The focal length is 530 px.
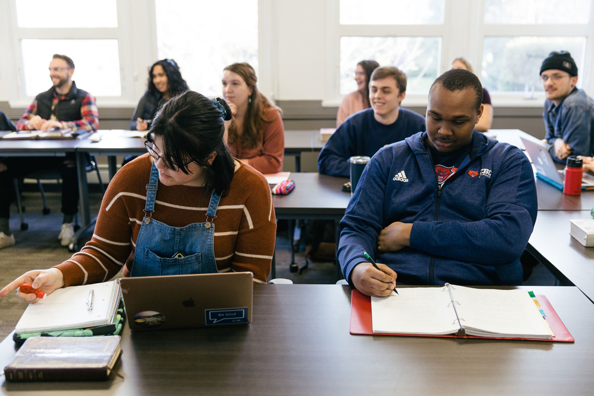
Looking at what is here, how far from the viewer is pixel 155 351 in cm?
114

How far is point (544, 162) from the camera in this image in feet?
8.54

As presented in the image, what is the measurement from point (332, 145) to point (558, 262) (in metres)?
1.54

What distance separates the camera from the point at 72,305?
1.27 m

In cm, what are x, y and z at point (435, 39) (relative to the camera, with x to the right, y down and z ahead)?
(128, -146, 493)

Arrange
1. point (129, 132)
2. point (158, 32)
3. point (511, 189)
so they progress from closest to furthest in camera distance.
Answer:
point (511, 189)
point (129, 132)
point (158, 32)

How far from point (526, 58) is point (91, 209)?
417 centimetres

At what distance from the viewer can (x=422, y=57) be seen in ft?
16.3

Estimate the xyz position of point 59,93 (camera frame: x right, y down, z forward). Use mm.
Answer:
(-1893, -829, 4258)

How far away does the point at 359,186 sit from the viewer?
173cm

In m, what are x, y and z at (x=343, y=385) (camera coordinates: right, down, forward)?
(0.09, 0.36, 1.02)

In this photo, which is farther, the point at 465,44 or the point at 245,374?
the point at 465,44

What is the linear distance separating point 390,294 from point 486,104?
10.5 ft

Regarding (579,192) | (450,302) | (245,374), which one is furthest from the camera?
(579,192)

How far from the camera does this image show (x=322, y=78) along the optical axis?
4.94 metres

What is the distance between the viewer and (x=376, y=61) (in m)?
4.52

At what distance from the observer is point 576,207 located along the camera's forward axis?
2.21m

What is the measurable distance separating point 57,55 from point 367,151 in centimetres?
267

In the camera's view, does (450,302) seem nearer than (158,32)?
Yes

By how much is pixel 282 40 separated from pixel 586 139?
279 cm

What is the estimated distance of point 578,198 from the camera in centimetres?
234

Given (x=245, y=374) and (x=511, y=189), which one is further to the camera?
(x=511, y=189)

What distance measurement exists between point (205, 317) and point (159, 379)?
194 millimetres
